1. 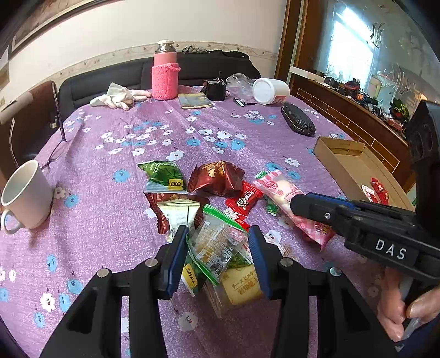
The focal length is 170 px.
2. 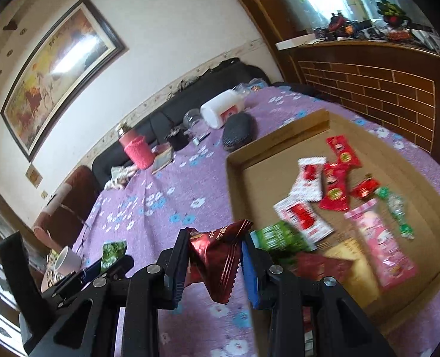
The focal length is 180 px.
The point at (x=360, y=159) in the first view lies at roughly 33.2 cm from the camera.
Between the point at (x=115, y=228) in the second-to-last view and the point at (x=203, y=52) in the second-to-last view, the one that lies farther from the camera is the point at (x=203, y=52) in the second-to-last view.
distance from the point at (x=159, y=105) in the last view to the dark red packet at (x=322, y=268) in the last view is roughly 178.3 cm
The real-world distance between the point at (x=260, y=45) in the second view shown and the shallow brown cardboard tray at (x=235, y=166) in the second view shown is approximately 174.6 cm.
